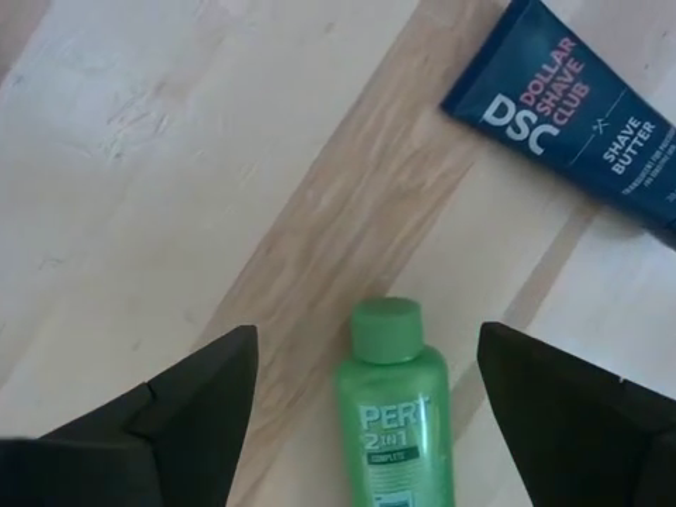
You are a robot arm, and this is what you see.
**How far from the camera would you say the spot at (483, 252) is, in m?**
about 0.167 metres

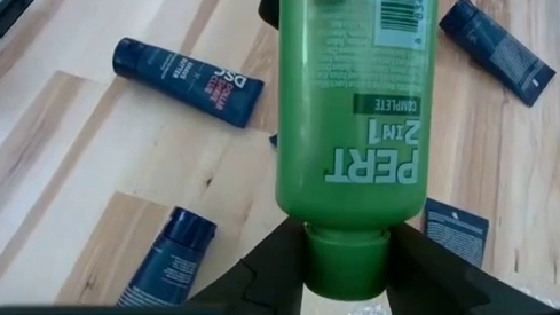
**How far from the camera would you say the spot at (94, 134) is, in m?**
about 0.275 metres

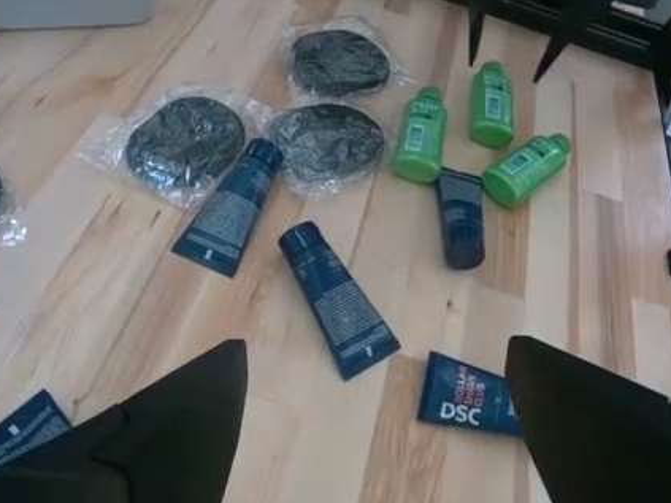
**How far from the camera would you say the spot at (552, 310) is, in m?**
about 0.382 metres

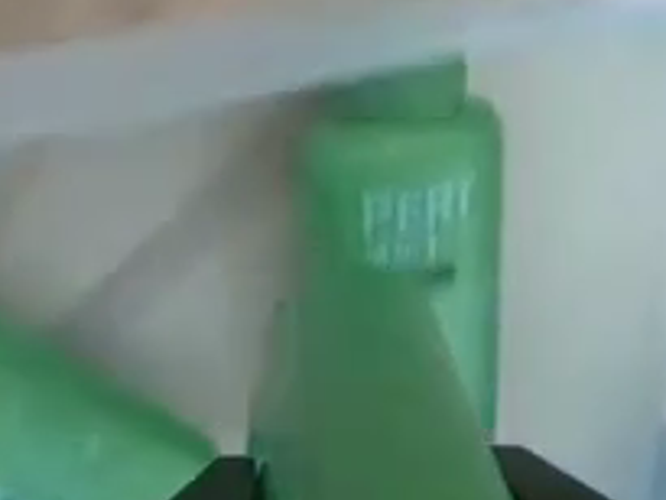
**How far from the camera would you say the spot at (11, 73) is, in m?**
about 0.180 metres

